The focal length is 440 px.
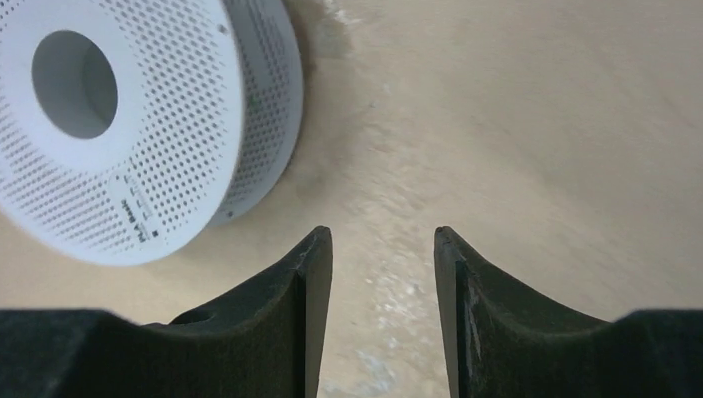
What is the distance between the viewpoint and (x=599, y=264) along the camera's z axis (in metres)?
0.232

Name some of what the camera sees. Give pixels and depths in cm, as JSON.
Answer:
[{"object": "spool", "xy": [195, 113], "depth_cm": 22.2}]

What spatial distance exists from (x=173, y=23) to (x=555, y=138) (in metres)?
0.207

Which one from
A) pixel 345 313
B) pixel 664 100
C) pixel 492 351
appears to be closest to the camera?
pixel 492 351

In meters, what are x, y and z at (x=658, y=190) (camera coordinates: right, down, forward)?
(0.163, -0.004, 0.217)

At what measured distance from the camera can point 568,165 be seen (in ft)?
0.755

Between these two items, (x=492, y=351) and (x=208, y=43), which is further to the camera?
(x=208, y=43)

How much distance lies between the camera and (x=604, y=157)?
223mm

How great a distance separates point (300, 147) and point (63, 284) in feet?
0.784

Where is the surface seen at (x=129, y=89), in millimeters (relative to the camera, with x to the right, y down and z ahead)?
(-115, -57, 234)

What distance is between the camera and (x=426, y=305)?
26.9 cm

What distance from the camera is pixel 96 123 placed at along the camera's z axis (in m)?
0.256

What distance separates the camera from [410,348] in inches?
10.87

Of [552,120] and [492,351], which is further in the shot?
[552,120]

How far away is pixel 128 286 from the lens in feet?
1.133

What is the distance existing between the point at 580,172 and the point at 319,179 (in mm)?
155

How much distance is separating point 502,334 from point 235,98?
182 mm

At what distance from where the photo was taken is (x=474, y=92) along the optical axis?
24.1 cm
